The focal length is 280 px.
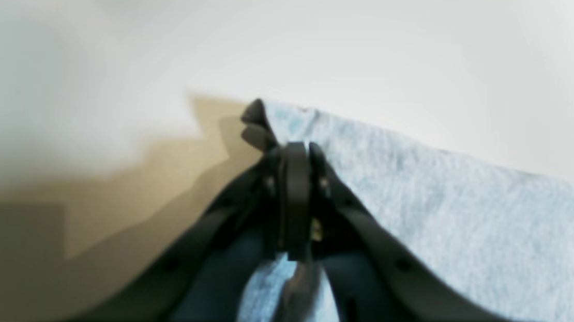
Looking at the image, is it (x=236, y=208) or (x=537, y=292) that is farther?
(x=537, y=292)

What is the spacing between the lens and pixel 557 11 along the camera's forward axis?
0.184 m

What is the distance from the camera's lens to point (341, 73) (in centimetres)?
14.5

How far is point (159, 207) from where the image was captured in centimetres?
12.0

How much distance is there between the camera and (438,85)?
0.504 ft

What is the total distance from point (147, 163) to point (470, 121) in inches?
6.59

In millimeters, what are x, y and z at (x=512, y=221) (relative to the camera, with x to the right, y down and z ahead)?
(126, 34, 153)

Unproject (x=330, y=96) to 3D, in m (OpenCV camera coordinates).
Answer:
(0.022, -0.032, 0.142)

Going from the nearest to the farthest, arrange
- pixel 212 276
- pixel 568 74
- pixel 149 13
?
pixel 212 276, pixel 149 13, pixel 568 74

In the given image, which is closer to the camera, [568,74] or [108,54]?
[108,54]

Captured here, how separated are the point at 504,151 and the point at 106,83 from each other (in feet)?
0.677

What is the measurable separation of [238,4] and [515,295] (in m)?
0.212

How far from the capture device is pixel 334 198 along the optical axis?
0.088 meters

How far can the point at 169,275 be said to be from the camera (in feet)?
0.195

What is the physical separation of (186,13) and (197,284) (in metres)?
0.122

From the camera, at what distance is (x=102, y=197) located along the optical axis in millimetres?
117

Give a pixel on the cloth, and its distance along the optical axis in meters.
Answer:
(471,232), 0.148 meters

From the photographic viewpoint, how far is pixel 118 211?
0.117 metres
